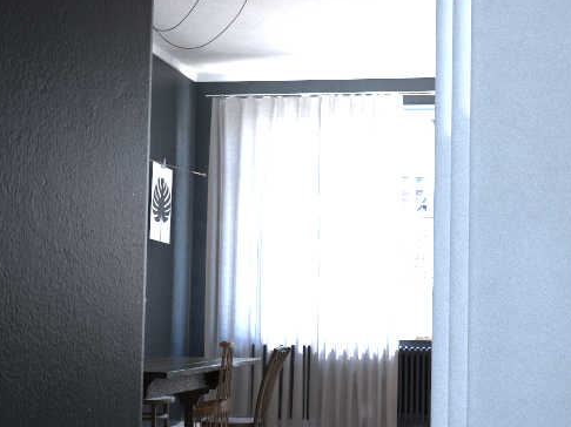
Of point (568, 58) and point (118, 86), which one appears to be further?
point (118, 86)

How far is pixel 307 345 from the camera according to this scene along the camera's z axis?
27.5 ft

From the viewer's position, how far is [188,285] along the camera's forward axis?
8.79m

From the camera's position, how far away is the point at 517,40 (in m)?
0.69

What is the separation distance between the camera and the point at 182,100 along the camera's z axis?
28.5 feet

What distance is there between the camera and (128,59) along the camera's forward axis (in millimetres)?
2895

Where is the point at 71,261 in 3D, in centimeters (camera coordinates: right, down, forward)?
(-51, 12, 254)

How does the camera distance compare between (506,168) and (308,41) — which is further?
(308,41)

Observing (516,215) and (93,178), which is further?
(93,178)

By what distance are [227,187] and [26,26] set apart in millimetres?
6348

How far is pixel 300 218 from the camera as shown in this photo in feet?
27.7

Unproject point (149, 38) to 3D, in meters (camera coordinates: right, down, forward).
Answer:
(-0.38, -0.50, 3.05)

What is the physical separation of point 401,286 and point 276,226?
1150mm

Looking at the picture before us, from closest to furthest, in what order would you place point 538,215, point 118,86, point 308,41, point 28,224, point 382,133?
point 538,215, point 28,224, point 118,86, point 308,41, point 382,133

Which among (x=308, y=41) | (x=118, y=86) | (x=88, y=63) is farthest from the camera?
(x=308, y=41)

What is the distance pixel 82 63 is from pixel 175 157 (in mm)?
5909

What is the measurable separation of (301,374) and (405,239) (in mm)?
1421

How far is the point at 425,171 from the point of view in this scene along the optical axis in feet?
28.3

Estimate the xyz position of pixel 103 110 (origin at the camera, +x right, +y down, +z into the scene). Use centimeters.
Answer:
(-46, -26, 273)

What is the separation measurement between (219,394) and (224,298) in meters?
3.27

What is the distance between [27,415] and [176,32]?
18.3ft

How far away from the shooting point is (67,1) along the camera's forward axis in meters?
2.54

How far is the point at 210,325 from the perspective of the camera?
8563mm
